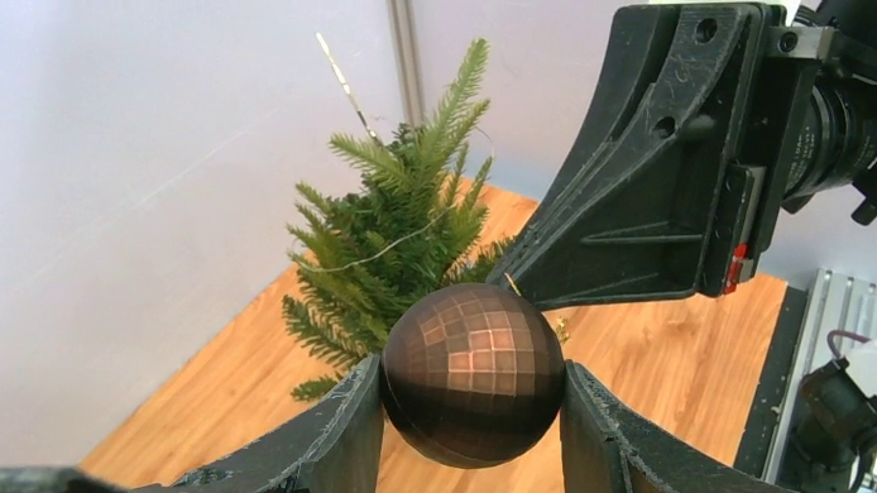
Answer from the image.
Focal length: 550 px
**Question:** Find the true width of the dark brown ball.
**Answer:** 4.2 centimeters

